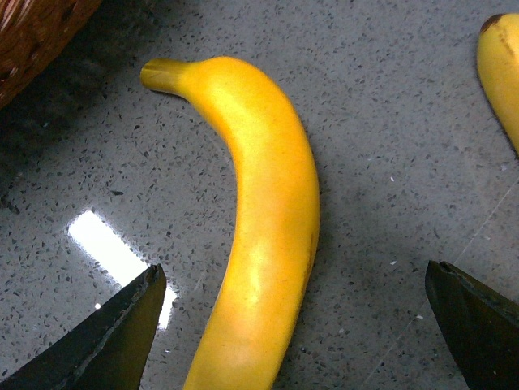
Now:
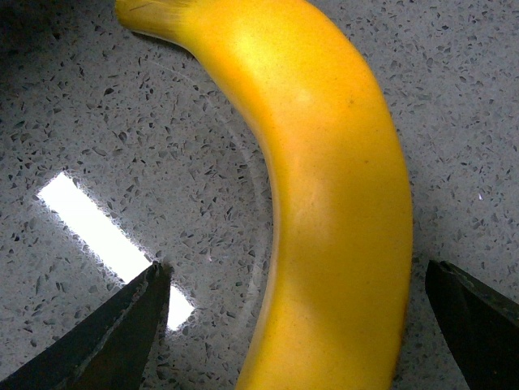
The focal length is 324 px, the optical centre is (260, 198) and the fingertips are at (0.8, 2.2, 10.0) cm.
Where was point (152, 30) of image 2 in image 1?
[162, 88]
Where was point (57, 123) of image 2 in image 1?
[105, 149]
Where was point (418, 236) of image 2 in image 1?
[347, 208]
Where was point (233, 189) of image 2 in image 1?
[217, 183]
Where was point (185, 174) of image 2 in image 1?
[186, 175]
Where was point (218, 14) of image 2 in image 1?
[199, 76]
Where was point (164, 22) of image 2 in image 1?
[169, 83]
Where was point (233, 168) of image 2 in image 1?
[217, 169]
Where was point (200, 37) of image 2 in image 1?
[190, 90]
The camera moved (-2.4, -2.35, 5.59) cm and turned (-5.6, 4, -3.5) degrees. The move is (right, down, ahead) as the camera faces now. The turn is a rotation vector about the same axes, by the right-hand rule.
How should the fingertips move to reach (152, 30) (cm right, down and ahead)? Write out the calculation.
In image 1: (162, 88)
Lens distortion: small
Without the rotation = (162, 88) rotated by (5.6, -4, 3.5) degrees = (141, 41)
Disparity in x = 141 - 152 = -11 px
Pixels from centre = 141 - 260 = -119 px
Depth = (focal length · move right - pixels from centre · move ahead) / disparity = (324 · (-2.4) - (-119) · 5.59) / (-11) = (-777.6 - (-665.21)) / (-11) = -112.39 / (-11) = 10.2 cm
Right of the camera = (x - centre x) · depth / focal length = (152 - 260) · 10.2 / 324 = -3.4 cm
Down from the camera = (y - centre y) · depth / focal length = (30 - 198) · 10.2 / 324 = -5.3 cm
Offset = (right, down, depth) - fingertips = (-3.4, -5.3, 10.2) - (0.8, 2.2, 10.0) = (-4.2, -7.5, 0.2) cm
Is that point where the fingertips would close? no
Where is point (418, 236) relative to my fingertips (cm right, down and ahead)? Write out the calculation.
In image 1: (347, 208)
Lens distortion: small
Without the rotation = (347, 208) rotated by (5.6, -4, 3.5) degrees = (323, 181)
Disparity in x = 323 - 418 = -95 px
Pixels from centre = 323 - 260 = 63 px
Depth = (focal length · move right - pixels from centre · move ahead) / disparity = (324 · (-2.4) - 63 · 5.59) / (-95) = (-777.6 - 352.17) / (-95) = -1129.77 / (-95) = 11.9 cm
Right of the camera = (x - centre x) · depth / focal length = (418 - 260) · 11.9 / 324 = 5.8 cm
Down from the camera = (y - centre y) · depth / focal length = (236 - 198) · 11.9 / 324 = 1.4 cm
Offset = (right, down, depth) - fingertips = (5.8, 1.4, 11.9) - (0.8, 2.2, 10.0) = (5.0, -0.8, 1.9) cm
Is that point where the fingertips would close? no
